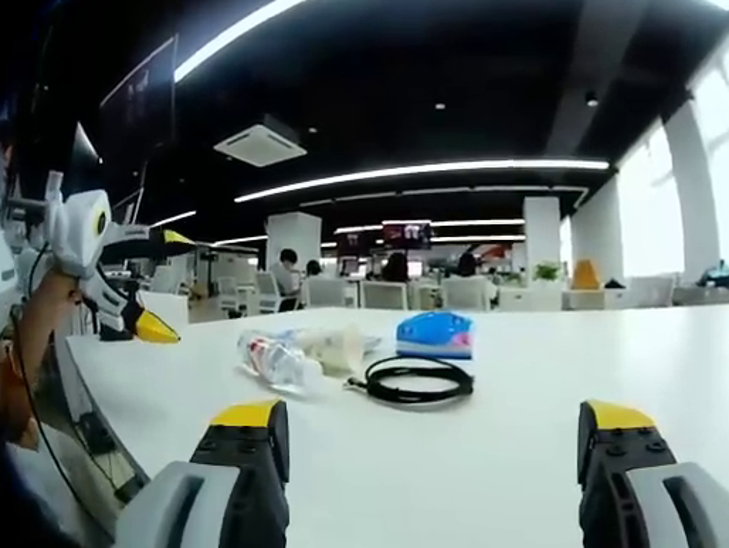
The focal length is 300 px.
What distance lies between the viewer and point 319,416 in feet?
0.890

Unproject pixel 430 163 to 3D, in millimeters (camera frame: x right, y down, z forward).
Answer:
(976, -1714, 4396)

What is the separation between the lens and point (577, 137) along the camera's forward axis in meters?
3.124

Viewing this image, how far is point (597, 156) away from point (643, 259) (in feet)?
6.024

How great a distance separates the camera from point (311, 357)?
420 mm

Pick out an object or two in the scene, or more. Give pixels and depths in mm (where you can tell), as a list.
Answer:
- coiled black cable (413,379)
- blue pack (436,335): 491 mm
- white table (541,480): 135 mm
- clear plastic bottle (275,357)

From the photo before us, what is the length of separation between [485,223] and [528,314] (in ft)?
16.241

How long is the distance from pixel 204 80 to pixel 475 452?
3759mm

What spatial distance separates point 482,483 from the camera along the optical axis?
14.8 cm

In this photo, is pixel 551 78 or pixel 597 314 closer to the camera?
pixel 597 314

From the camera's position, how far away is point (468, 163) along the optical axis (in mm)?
4223

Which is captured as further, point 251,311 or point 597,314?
point 251,311

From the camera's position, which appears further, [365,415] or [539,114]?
[539,114]

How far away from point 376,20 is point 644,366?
9.175 ft

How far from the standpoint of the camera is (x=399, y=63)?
2.436 m

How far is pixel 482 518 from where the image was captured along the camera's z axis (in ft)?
0.377

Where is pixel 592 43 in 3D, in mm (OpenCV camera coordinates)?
(1889, -2144, 1518)

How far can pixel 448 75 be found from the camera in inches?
100.06
